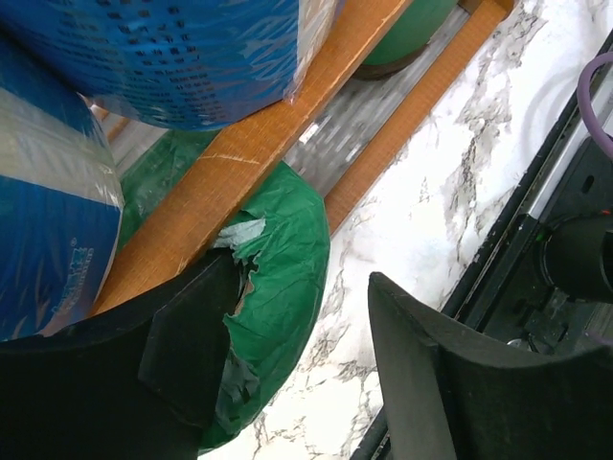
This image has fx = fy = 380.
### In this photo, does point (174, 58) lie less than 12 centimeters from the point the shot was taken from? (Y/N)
Y.

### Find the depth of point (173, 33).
Roughly 7.5 centimeters.

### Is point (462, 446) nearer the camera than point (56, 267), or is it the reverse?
Point (462, 446).

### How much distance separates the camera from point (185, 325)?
Roughly 10.2 centimeters.

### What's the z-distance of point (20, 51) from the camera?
Roughly 8.6 centimeters.

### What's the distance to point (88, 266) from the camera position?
Roughly 10.2 centimeters.

